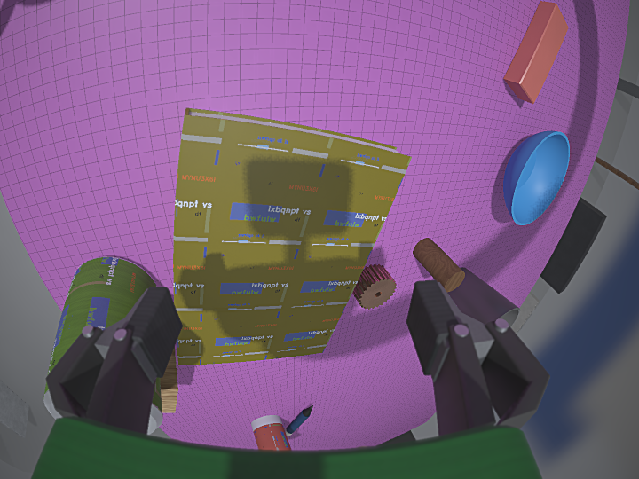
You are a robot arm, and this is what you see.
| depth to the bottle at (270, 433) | 396 mm |
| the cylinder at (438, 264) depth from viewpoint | 269 mm |
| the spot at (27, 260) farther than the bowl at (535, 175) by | 652 mm |
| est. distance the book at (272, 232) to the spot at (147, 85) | 122 mm |
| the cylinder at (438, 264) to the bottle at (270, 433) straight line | 354 mm |
